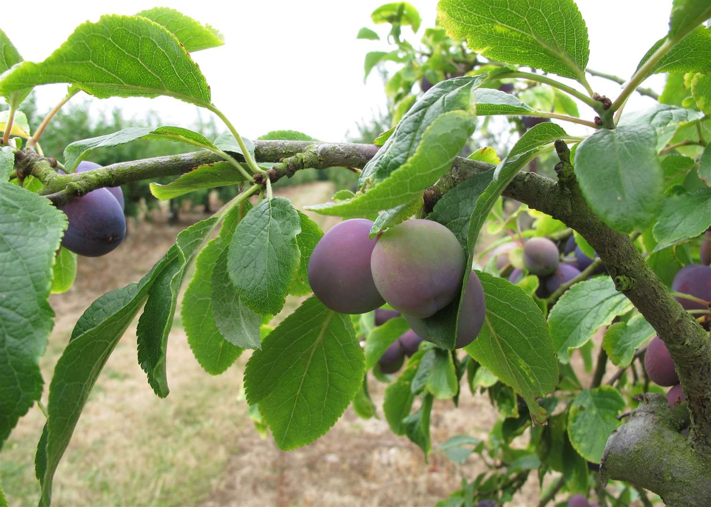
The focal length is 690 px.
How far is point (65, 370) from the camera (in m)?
0.25
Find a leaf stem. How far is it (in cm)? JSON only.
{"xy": [554, 85], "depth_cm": 28.1}
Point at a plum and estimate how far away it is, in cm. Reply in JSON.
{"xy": [418, 266], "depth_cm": 25.4}
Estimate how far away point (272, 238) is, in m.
0.28
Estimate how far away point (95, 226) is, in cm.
37.1
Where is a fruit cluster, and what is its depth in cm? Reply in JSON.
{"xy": [396, 278], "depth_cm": 26.2}
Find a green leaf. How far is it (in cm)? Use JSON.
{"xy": [87, 365], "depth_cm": 26.2}
